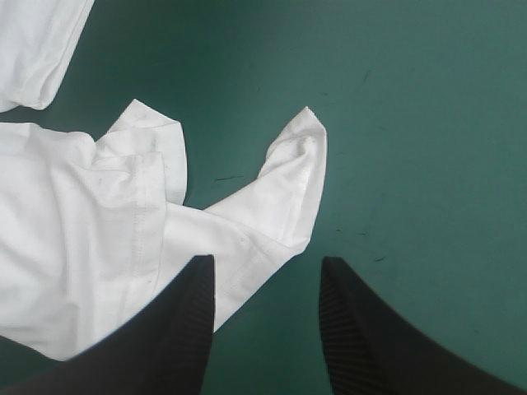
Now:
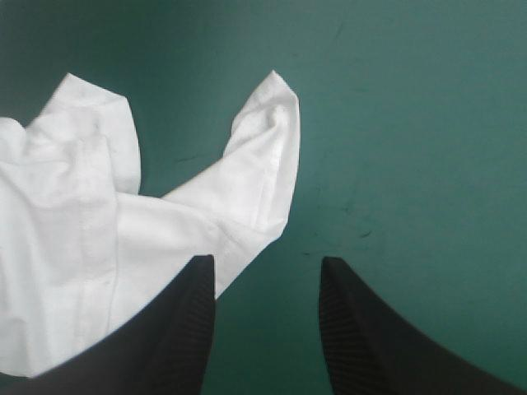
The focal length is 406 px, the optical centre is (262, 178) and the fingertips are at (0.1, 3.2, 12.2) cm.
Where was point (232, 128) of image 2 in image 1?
[267, 154]
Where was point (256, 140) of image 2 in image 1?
[287, 165]
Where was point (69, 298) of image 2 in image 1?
[116, 292]
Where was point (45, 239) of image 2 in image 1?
[104, 236]
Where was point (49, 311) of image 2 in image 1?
[99, 302]
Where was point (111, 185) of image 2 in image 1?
[163, 194]
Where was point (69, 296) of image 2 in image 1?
[117, 290]
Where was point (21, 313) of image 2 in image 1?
[76, 301]
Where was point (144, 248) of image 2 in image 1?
[184, 253]
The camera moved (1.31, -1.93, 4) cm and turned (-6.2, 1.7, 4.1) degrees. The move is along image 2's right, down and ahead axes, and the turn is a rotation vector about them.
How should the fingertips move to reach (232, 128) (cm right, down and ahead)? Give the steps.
Match in image 1: (267, 154)
Lens distortion: small
Corrected for the turn = (267, 154) rotated by (6.2, -1.7, -4.1) degrees = (252, 110)
Parallax in x = 252 − 232 = 20 px
Pixels from centre = 252 − 262 = -10 px
Depth = (focal length × move right − pixels from centre × move ahead) ÷ parallax = (406 × 1.31 − (-10) × 4) ÷ 20 = (531.86 − (-40)) ÷ 20 = 571.86 ÷ 20 = 28.6 cm
Right of the camera = (x − centre x) × depth ÷ focal length = (232 − 262) × 28.6 ÷ 406 = -2.1 cm
Down from the camera = (y − centre y) × depth ÷ focal length = (128 − 178) × 28.6 ÷ 406 = -3.5 cm
Offset = (right, down, depth) − fingertips = (-2.1, -3.5, 28.6) − (0.1, 3.2, 12.2) = (-2.2, -6.7, 16.4) cm
Between the fingers? no
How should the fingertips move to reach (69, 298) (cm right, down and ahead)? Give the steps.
Match in image 1: (116, 292)
Lens distortion: small
Corrected for the turn = (116, 292) rotated by (6.2, -1.7, -4.1) degrees = (113, 257)
Parallax in x = 113 − 69 = 44 px
Pixels from centre = 113 − 262 = -149 px
Depth = (focal length × move right − pixels from centre × move ahead) ÷ parallax = (406 × 1.31 − (-149) × 4) ÷ 44 = (531.86 − (-596)) ÷ 44 = 1127.86 ÷ 44 = 25.6 cm
Right of the camera ≈ -12.1 cm
Down from the camera ≈ 7.5 cm
Offset = (right, down, depth) − fingertips = (-12.1, 7.5, 25.6) − (0.1, 3.2, 12.2) = (-12.2, 4.3, 13.4) cm
Between the fingers? no
